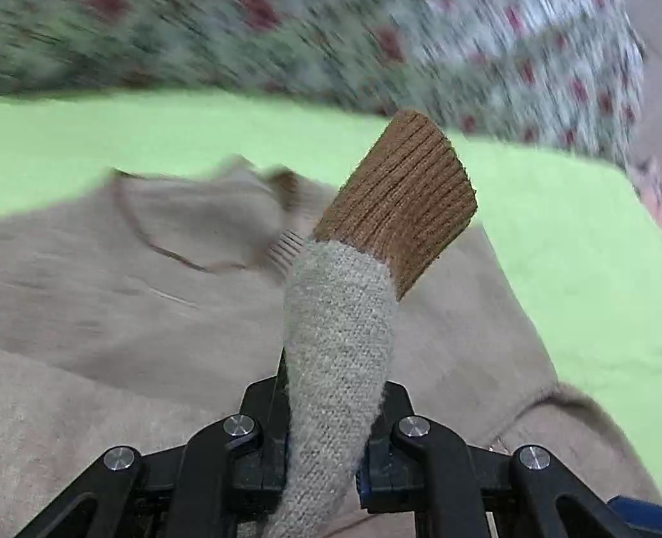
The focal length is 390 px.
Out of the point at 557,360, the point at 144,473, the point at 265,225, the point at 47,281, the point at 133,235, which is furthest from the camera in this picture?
the point at 557,360

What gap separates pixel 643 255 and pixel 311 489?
586mm

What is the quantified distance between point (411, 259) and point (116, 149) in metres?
0.265

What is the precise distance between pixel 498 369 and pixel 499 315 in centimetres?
5.2

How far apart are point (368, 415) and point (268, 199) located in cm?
21.1

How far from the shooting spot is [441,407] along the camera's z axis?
23.6 centimetres

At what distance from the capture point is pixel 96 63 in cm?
29.5

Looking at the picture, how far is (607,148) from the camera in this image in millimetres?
661

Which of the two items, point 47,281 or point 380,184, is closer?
point 380,184

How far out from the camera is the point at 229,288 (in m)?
0.235

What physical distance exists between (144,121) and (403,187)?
278 mm

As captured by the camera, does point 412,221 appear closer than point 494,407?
Yes

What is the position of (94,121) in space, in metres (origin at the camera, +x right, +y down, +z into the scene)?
(-0.199, -0.121, 0.275)

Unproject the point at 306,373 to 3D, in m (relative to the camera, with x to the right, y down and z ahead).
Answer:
(-0.005, 0.022, 0.082)

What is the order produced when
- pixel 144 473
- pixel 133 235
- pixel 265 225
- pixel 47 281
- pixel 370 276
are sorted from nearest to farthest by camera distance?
pixel 144 473
pixel 370 276
pixel 47 281
pixel 133 235
pixel 265 225

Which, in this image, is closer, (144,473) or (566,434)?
(144,473)

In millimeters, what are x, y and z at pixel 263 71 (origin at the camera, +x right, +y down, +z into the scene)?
(-69, -202, 368)

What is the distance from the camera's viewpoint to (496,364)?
268 millimetres

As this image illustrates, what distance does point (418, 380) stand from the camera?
0.246 meters

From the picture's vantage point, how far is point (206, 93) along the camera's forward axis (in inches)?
13.50

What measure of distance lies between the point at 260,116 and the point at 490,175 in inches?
10.75

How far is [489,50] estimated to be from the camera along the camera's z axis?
435mm

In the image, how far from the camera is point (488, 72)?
18.14 inches
